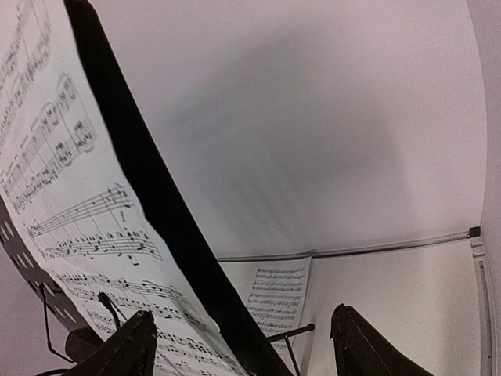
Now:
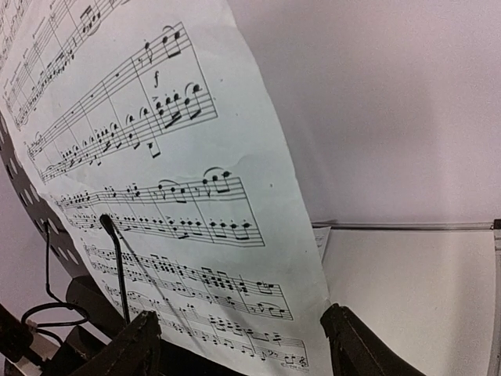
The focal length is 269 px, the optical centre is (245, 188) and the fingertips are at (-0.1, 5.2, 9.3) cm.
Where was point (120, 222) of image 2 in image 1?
[116, 299]
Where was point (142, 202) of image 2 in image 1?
[131, 291]
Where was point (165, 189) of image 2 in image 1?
[148, 286]
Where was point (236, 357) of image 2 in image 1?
out of view
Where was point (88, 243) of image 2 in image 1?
[90, 309]
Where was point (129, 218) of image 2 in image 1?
[123, 298]
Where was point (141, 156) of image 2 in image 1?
[124, 262]
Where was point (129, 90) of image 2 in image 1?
[105, 216]
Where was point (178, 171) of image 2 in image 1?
[154, 278]
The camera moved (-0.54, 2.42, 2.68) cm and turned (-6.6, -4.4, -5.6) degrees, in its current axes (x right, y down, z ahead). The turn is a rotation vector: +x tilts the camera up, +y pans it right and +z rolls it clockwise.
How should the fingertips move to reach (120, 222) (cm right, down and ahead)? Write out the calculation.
In image 1: (116, 299)
Lens distortion: too large to triangulate
Depth ~ 12.8 cm
Right of the camera ~ -6.4 cm
Down from the camera ~ 1.7 cm
Offset = (right, down, depth) - fingertips = (-6.4, 1.7, 12.8) - (-0.1, 5.2, 9.3) = (-6.3, -3.5, 3.5) cm
Between the fingers? no
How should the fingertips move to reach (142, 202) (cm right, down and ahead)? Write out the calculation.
In image 1: (131, 291)
Lens distortion: too large to triangulate
Depth ~ 10.9 cm
Right of the camera ~ -4.4 cm
Down from the camera ~ 0.6 cm
Offset = (right, down, depth) - fingertips = (-4.4, 0.6, 10.9) - (-0.1, 5.2, 9.3) = (-4.3, -4.6, 1.6) cm
Between the fingers? no
